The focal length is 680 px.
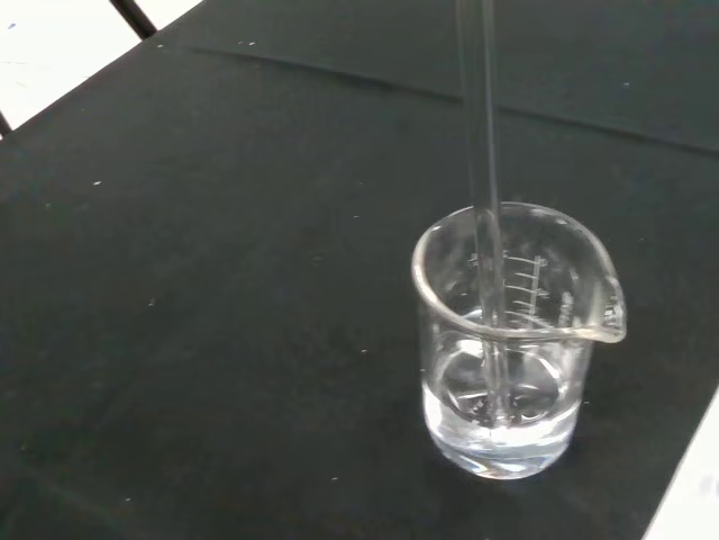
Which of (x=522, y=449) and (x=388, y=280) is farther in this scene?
(x=388, y=280)

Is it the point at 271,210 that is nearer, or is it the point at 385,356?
the point at 385,356

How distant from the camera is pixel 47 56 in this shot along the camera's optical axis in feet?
6.793

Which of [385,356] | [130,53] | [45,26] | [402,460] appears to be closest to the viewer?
[402,460]

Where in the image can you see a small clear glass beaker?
[508, 338]

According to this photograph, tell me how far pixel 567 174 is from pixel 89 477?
310 millimetres

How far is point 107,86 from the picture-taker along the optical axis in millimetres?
540

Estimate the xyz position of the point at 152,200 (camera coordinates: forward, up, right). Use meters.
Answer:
(0.435, 0.044, -0.133)

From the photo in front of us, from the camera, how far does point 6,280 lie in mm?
394

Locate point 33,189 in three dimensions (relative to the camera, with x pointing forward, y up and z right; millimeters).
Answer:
(453, 53, -215)

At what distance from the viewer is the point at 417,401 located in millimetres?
317

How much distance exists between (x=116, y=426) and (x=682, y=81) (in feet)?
1.399

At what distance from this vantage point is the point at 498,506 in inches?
10.96

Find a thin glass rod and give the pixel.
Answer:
(482,190)

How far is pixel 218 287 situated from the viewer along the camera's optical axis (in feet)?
1.239

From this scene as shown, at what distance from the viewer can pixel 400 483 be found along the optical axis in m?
0.289

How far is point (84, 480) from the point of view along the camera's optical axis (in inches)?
11.87

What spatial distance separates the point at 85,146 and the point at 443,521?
35.9cm

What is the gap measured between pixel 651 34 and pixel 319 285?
349 mm
